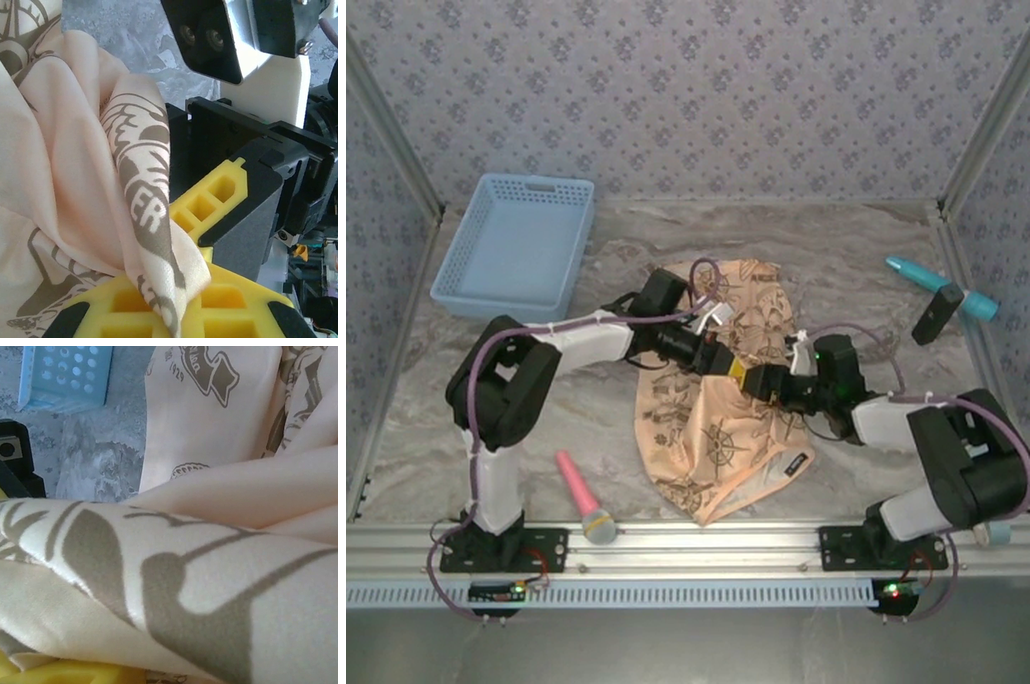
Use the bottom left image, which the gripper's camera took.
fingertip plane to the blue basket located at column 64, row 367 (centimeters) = 33
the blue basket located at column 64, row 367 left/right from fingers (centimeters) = left: 17
